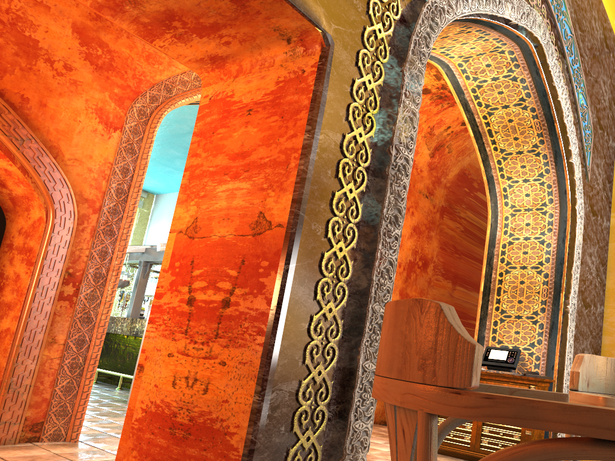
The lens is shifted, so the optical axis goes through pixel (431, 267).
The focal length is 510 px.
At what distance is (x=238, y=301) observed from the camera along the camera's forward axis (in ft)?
8.78

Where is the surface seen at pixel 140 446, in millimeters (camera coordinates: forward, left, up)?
(2830, 1590, -995)

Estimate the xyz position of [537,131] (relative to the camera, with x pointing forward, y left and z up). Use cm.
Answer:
(617, -125, 163)

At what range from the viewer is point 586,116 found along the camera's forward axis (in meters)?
6.97

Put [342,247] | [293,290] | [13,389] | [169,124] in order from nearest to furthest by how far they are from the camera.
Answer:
[293,290], [342,247], [13,389], [169,124]

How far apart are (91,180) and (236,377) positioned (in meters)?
3.35

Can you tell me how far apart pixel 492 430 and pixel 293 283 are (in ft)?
13.3

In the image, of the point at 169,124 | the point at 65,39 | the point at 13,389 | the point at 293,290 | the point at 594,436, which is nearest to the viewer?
the point at 594,436

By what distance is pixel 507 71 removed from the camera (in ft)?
18.6

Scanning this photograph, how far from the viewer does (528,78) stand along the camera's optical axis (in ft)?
18.6

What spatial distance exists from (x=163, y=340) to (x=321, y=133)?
1.49 m

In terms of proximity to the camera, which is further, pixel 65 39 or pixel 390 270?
pixel 65 39

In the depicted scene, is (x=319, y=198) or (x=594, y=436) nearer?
(x=594, y=436)

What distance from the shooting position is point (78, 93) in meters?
4.60

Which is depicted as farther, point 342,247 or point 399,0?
point 399,0

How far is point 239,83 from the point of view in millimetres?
3140

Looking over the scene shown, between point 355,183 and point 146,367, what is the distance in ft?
5.25

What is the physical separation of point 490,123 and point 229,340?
462 cm

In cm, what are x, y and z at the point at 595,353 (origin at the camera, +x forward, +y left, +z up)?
(758, -246, -128)

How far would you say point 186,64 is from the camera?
3.25 meters

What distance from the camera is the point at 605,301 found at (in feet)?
26.3

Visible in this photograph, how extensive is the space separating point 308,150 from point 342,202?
0.34 metres

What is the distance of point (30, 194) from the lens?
14.4ft
